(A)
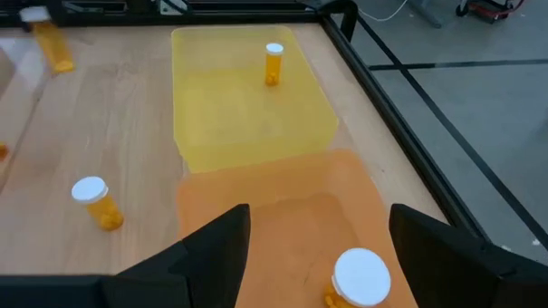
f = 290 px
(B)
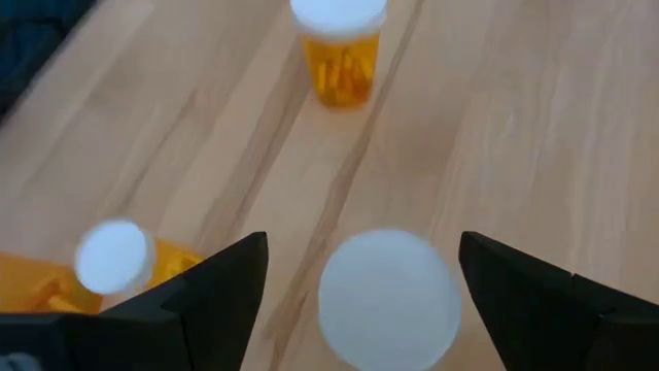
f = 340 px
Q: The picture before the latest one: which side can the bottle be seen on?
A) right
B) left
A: B)
